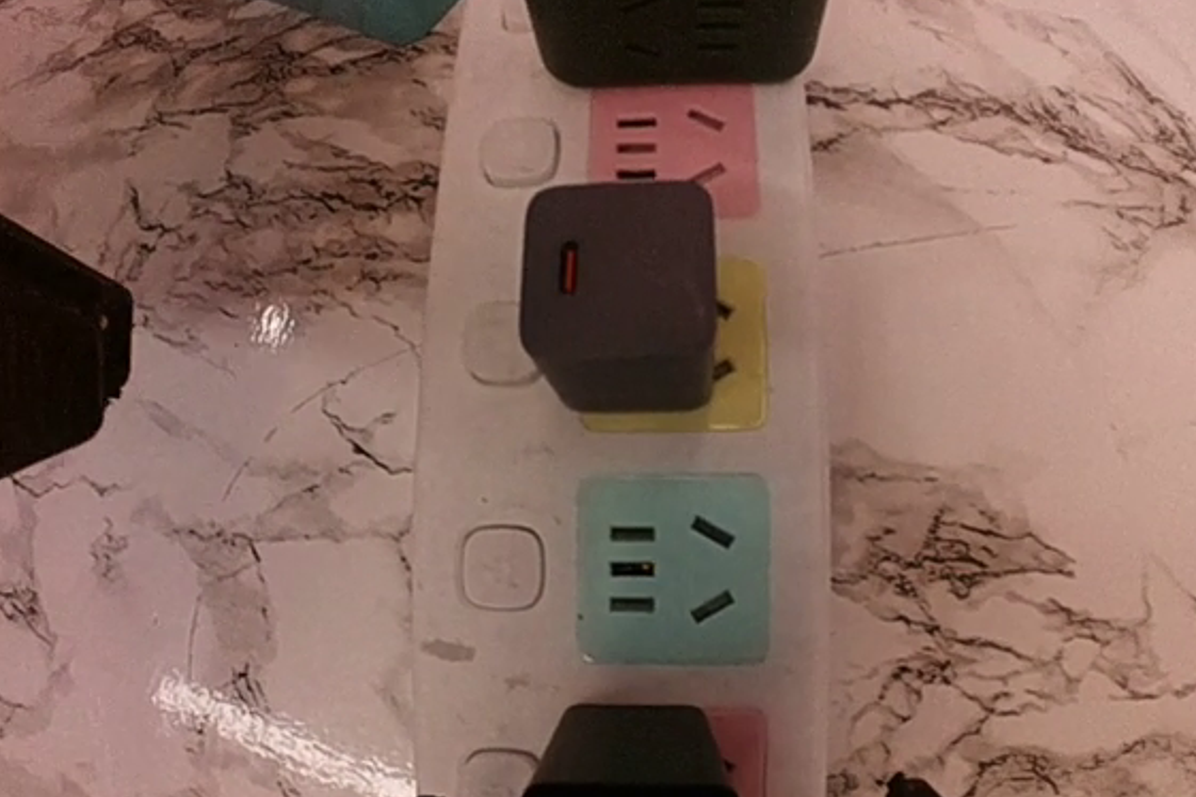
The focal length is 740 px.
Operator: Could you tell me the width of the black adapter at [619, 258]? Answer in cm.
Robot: 2.8
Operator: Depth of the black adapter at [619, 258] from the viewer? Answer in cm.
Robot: 10.2
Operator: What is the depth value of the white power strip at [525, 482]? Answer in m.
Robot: 0.132
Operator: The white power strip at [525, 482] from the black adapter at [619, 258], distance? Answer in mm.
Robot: 48
